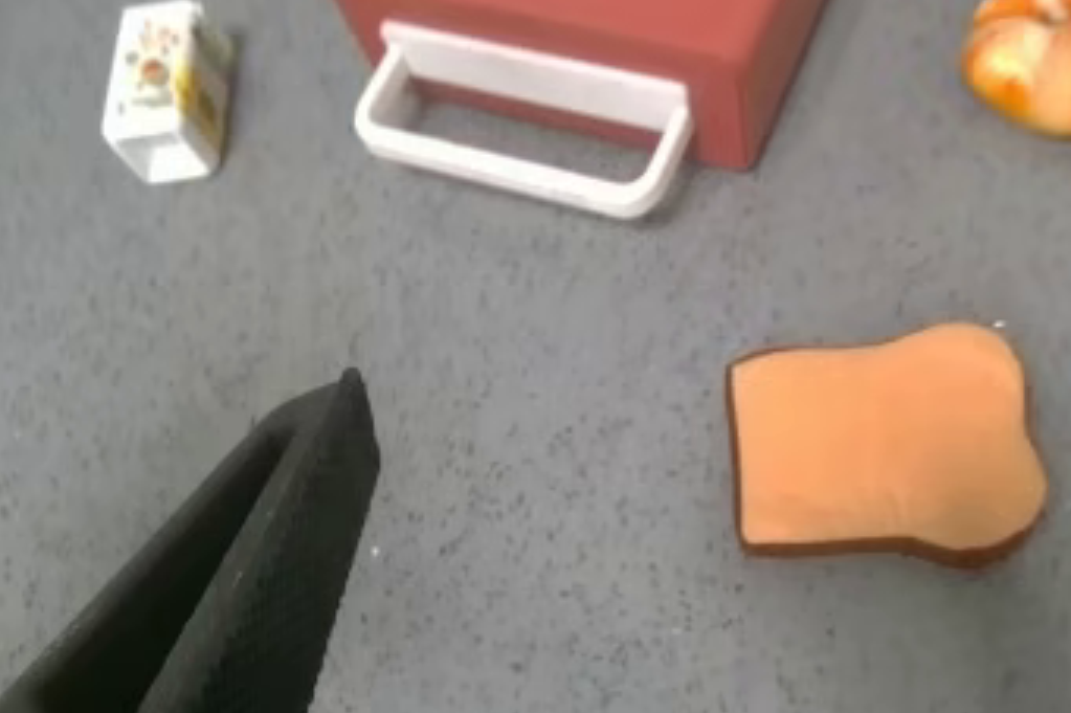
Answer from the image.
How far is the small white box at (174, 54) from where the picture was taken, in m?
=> 0.493 m.
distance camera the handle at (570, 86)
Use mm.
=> 448 mm.
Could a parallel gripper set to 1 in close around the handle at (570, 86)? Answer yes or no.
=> No.
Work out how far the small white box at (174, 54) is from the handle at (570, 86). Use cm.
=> 20.5 cm.
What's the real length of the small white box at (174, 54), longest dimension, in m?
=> 0.089 m.
